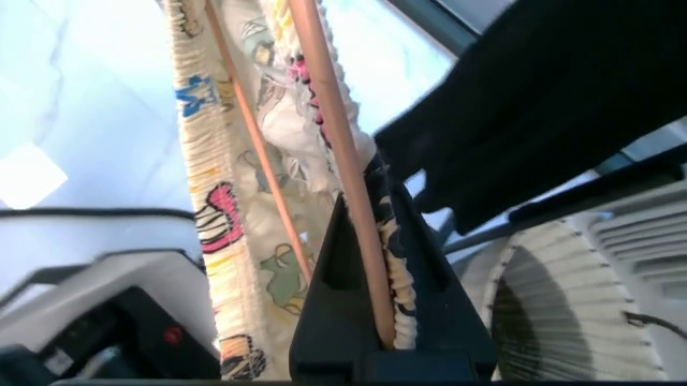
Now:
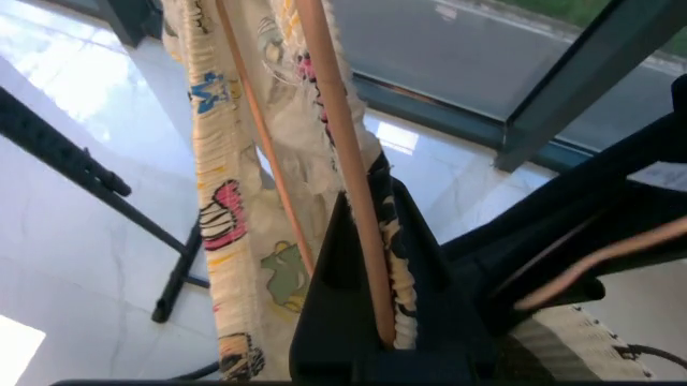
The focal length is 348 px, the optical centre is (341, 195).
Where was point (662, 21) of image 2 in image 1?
out of view
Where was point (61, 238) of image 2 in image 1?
[141, 59]
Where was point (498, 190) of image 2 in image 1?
hidden
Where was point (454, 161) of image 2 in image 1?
hidden
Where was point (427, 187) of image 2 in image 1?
hidden
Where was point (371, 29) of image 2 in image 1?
out of view
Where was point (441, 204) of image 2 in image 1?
hidden
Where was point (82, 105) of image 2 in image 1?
out of view
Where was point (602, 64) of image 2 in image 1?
out of view
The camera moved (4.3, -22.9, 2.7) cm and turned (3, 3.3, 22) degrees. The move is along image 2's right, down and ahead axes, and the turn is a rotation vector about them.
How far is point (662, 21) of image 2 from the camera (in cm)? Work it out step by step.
In image 1: out of view, so can't triangulate
Estimated depth: about 64.6 cm
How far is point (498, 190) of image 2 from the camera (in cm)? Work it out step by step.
In image 1: hidden, so can't triangulate
Estimated depth: about 123.8 cm
